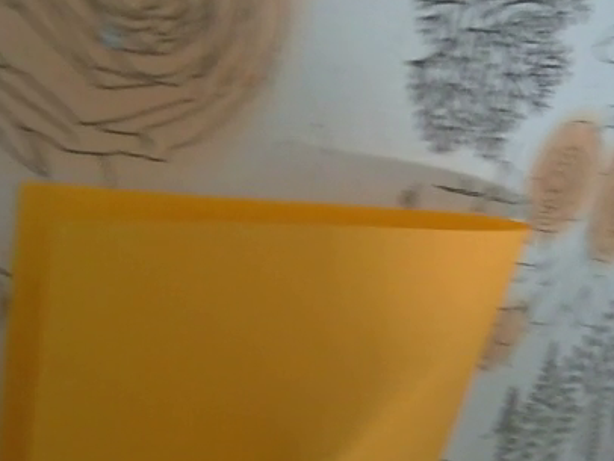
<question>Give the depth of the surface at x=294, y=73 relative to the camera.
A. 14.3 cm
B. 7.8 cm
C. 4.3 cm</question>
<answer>B</answer>
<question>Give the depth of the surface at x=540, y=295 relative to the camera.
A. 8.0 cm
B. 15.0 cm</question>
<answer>B</answer>
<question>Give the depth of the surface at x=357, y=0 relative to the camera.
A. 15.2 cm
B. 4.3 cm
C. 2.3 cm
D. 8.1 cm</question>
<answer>D</answer>
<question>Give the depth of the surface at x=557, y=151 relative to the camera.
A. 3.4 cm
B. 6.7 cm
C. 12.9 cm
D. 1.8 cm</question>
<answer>C</answer>
